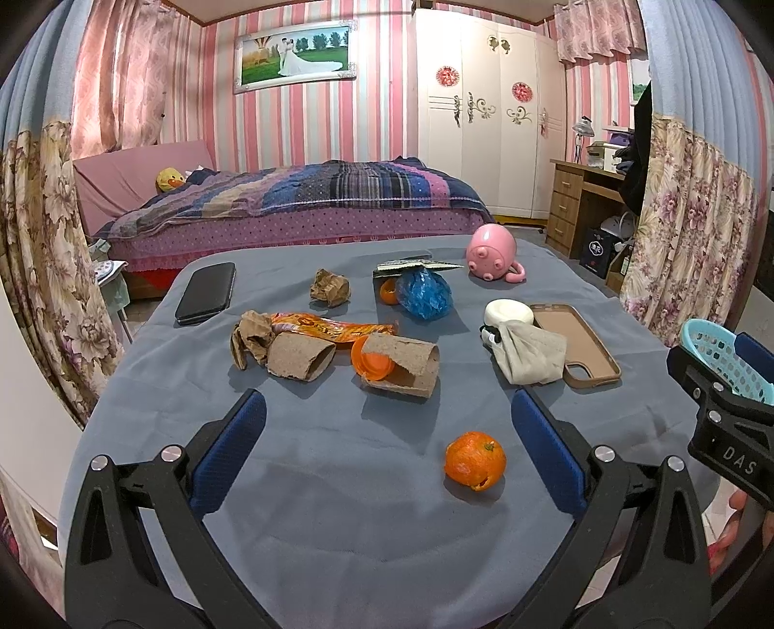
Q1. To shift a digital zoom from framing the black wallet @ 211,285 to framing the orange lid @ 375,367, which horizontal direction must the view pan in the image, left or right?
A1. Right

Q2. If the black wallet @ 211,285 is going to bump into the orange lid @ 375,367 by moving sideways, it has to move which way in the picture, right or left?
A2. Right

